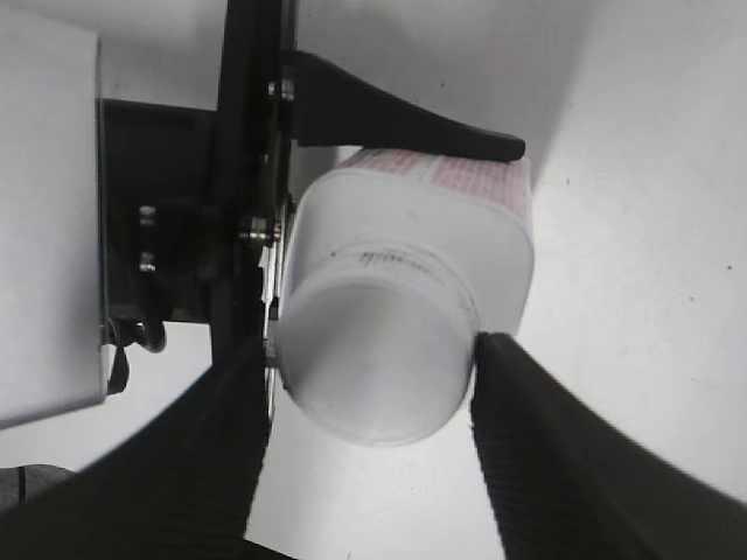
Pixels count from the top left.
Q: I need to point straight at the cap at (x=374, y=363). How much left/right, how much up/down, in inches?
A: right by 0.0 inches and up by 0.4 inches
